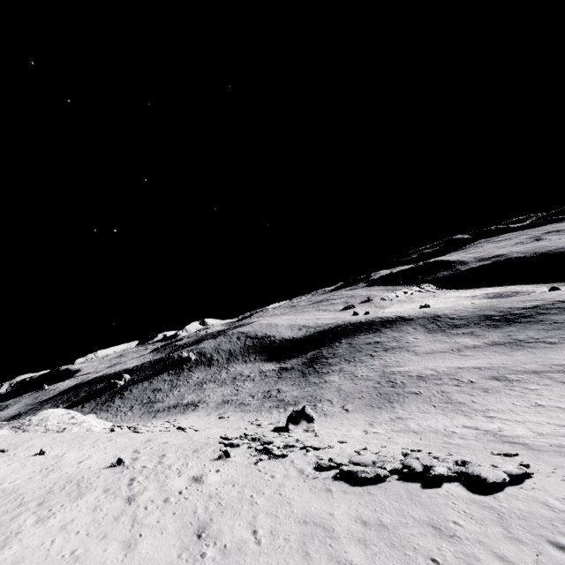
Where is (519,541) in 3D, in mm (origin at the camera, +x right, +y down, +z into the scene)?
(7643, 8355, 9109)

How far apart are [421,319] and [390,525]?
6960 cm

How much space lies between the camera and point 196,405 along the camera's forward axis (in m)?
60.8

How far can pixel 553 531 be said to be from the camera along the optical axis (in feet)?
30.6

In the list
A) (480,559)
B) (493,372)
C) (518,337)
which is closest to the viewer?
(480,559)

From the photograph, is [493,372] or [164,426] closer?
[164,426]

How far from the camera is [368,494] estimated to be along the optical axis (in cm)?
1244

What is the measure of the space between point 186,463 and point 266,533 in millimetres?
9342

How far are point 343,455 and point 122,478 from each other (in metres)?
13.1

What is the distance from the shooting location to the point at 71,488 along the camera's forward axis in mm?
15203

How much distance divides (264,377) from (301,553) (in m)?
62.0

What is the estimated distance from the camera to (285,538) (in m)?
10.3

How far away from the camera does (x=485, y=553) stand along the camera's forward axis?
346 inches

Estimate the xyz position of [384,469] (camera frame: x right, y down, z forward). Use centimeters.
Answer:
(516, 945, 1430)

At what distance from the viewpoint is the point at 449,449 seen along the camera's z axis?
18.0 metres

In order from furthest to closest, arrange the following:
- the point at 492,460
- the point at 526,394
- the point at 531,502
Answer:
the point at 526,394 → the point at 492,460 → the point at 531,502

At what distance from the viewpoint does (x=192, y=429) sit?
106 ft

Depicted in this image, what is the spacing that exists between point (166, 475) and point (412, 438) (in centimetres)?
1772

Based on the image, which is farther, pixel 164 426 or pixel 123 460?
pixel 164 426

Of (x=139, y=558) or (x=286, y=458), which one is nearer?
(x=139, y=558)

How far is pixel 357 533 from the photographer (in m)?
10.2

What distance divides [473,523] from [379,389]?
27464 mm

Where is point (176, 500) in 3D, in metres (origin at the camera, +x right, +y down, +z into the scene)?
(-5.02, 10.31, 13.33)
